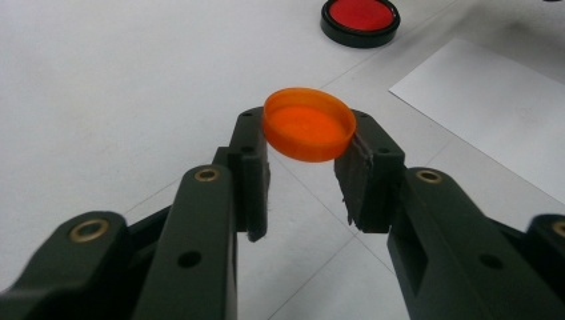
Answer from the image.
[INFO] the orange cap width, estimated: 3 centimeters
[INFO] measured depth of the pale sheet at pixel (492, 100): 21 centimeters
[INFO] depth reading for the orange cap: 11 centimeters
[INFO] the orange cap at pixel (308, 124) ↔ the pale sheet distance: 19 centimeters
